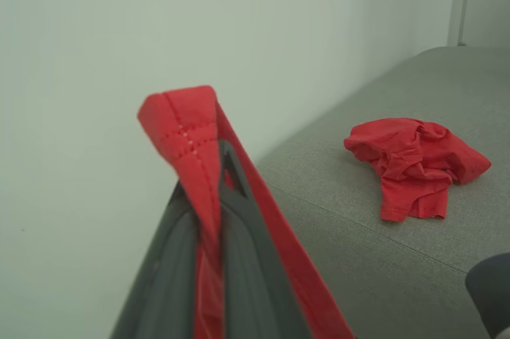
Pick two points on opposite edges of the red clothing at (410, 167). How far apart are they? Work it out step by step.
Real size ≈ 17.2 cm
Opposite edges: (362, 124), (447, 200)
Apparent size = √((447 − 362)² + (200 − 124)²) = 114 px
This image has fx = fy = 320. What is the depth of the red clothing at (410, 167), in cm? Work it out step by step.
Depth = focal length × real size / apparent size = 320 × 17.2 / 114 = 48.3 cm
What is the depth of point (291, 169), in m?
0.618
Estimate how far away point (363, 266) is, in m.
0.474
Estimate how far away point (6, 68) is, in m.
0.384
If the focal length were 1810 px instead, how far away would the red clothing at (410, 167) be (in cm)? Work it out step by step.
Depth = focal length × real size / apparent size = 1810 × 17.2 / 114 = 273.1 cm
